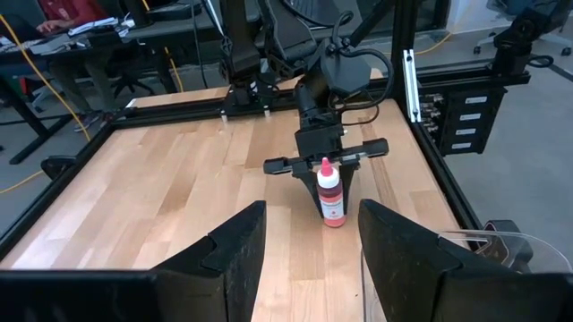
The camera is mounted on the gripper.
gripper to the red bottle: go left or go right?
right
